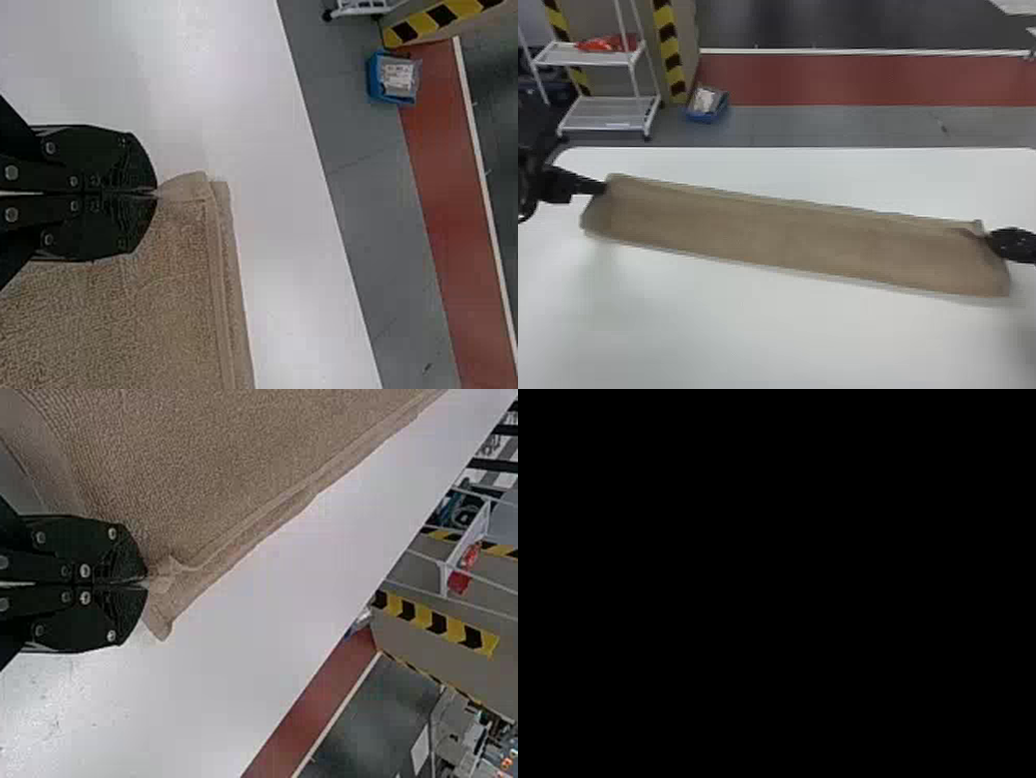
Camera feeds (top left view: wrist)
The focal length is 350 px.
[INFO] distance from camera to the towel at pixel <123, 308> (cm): 22.9
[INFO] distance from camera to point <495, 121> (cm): 271.3
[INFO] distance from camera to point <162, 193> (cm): 24.4
